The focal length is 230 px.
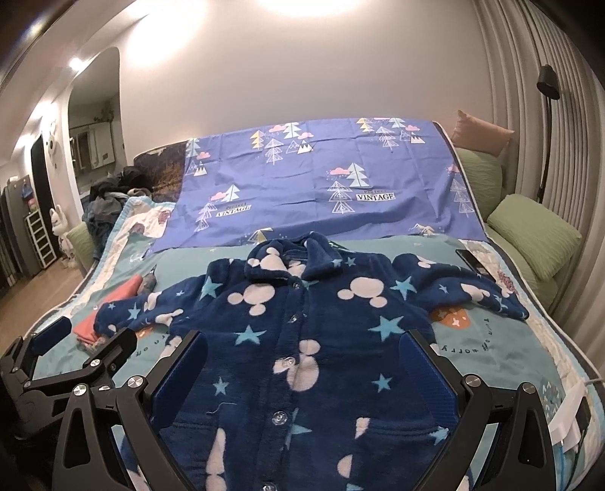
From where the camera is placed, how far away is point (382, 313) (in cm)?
33.9

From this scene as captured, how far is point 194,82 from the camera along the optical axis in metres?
1.060

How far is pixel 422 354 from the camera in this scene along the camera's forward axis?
0.280ft

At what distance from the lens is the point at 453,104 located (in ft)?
3.109

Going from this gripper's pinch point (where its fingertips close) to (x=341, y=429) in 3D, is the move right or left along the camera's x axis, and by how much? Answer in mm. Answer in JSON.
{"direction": "right", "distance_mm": 38}

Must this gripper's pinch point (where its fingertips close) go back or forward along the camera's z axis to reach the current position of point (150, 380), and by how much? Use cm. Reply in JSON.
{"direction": "back", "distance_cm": 6.1}

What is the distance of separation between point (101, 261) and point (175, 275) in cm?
68.4

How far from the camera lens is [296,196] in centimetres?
91.8

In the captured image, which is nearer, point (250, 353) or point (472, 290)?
point (250, 353)

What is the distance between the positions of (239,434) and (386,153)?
3.864ft

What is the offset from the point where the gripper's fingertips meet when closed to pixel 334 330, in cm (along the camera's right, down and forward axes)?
(4.4, 5.7, 19.4)

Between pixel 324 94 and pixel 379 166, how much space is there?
0.582 meters

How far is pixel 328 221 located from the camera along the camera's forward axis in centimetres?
80.7

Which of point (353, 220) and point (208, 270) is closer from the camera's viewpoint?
point (208, 270)

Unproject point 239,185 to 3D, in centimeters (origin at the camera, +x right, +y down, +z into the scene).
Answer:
(-30.8, -38.5, 106.5)

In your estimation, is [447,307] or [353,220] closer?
[447,307]

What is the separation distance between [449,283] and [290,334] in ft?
1.050

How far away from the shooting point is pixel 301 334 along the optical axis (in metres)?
0.318

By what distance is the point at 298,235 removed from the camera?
0.783m

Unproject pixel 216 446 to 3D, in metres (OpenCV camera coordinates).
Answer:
(-0.089, 0.187, 0.174)

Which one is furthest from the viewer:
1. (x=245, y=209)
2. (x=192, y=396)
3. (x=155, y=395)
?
(x=245, y=209)

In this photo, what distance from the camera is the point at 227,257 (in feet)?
1.939

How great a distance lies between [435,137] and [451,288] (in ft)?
3.451

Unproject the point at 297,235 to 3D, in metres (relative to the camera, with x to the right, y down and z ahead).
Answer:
(-0.020, -0.098, 0.783)

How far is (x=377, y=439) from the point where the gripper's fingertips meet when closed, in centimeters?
16.2

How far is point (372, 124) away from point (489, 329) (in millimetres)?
1163

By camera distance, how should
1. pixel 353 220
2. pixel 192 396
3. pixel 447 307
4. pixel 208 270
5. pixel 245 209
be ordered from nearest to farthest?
1. pixel 192 396
2. pixel 447 307
3. pixel 208 270
4. pixel 353 220
5. pixel 245 209
